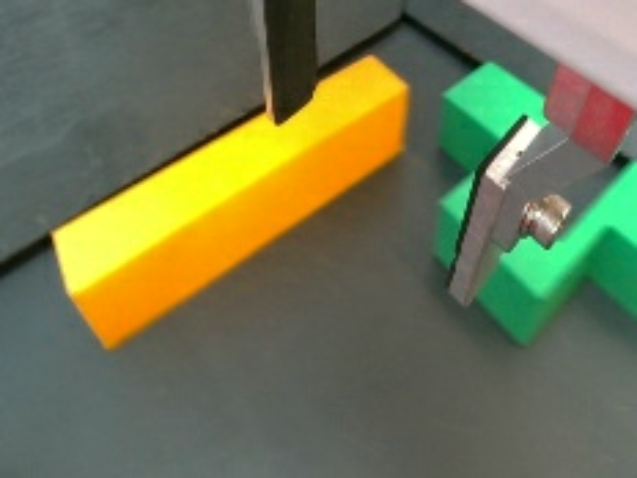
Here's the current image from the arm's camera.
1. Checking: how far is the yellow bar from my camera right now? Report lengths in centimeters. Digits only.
20.3
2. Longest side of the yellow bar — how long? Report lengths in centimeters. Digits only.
19.6
